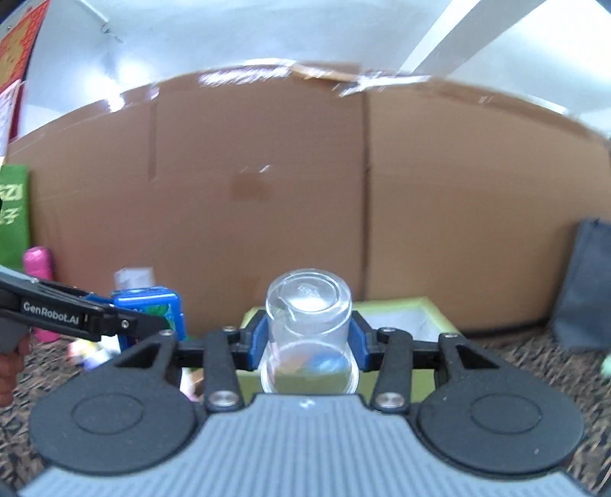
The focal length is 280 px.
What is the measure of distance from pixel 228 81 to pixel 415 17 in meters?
1.871

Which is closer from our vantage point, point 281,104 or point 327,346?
point 327,346

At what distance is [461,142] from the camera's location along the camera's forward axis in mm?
396

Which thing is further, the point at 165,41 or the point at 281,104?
the point at 165,41

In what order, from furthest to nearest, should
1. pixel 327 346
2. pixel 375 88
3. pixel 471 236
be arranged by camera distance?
pixel 471 236, pixel 375 88, pixel 327 346

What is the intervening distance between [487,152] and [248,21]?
188.2 cm

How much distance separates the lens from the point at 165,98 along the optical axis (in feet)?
1.255

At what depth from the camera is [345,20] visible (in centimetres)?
146.0

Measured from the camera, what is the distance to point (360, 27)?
1.472 m

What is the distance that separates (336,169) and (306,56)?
158.4cm

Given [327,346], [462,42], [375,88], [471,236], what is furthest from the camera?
[462,42]

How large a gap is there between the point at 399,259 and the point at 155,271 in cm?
40.7

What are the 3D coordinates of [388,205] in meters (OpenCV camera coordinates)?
(0.126, -0.066, 0.419)

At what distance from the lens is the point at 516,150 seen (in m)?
0.392

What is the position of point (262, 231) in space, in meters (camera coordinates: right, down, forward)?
(-0.067, -0.025, 0.430)

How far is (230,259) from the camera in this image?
0.436 metres

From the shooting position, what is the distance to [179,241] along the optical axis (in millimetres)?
429

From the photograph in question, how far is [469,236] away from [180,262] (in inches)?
19.18

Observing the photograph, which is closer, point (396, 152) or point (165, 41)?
point (396, 152)

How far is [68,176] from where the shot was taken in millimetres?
400

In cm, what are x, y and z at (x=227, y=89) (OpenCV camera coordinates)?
(-12.4, -24.8, 38.4)

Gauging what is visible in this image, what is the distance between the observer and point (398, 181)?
1.352 ft

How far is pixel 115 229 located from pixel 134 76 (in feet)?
6.137
